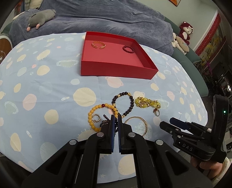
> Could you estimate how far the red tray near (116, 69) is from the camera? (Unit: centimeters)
It's 23.3 centimeters away.
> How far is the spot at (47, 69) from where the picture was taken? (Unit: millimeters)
It's about 199 millimeters away.
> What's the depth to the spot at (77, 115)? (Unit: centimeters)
Estimated at 16.8 centimeters.
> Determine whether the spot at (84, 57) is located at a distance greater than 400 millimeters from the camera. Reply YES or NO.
NO
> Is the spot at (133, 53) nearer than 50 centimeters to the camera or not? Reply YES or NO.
YES
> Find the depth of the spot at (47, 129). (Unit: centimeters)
Roughly 12.8 centimeters.
